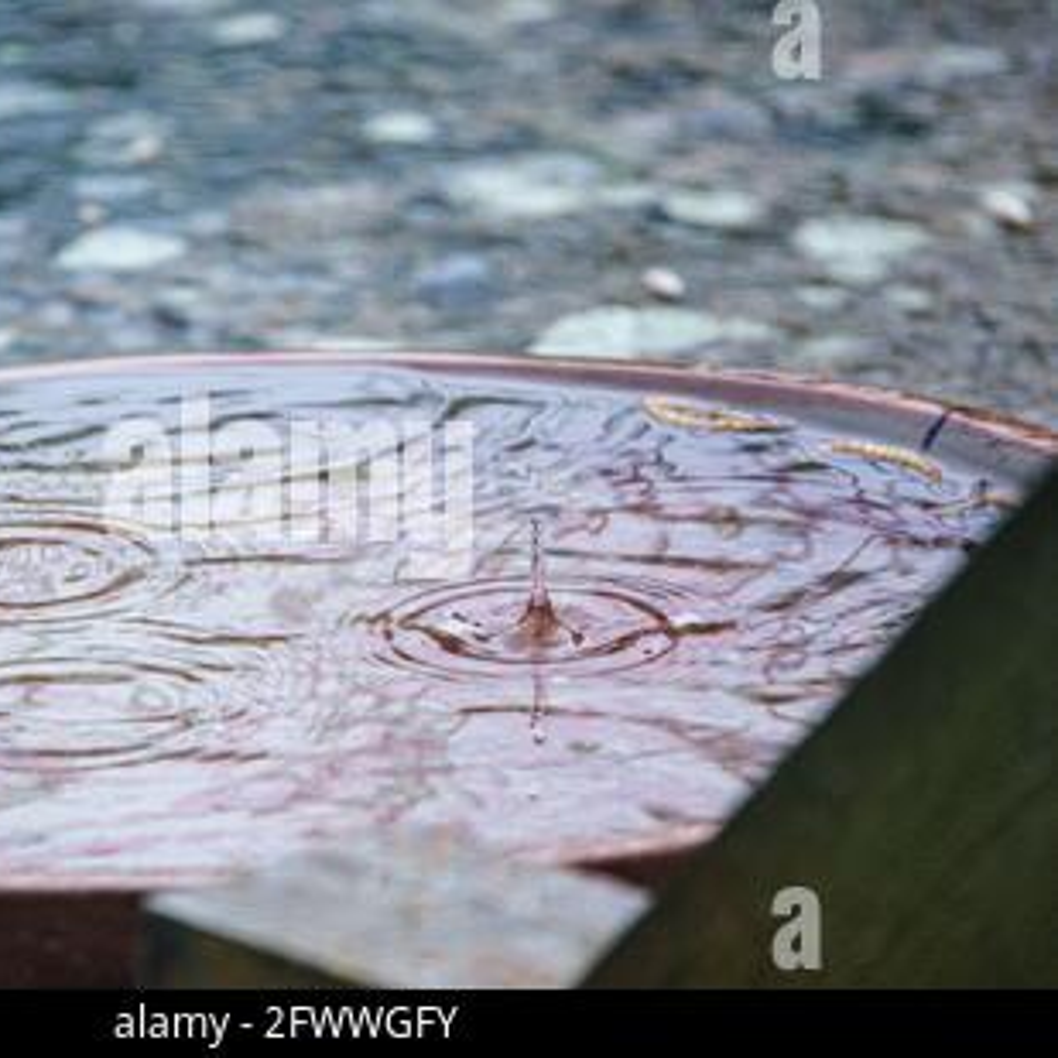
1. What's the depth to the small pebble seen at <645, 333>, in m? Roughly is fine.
about 0.84 m
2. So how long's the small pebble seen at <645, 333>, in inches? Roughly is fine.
about 2 in
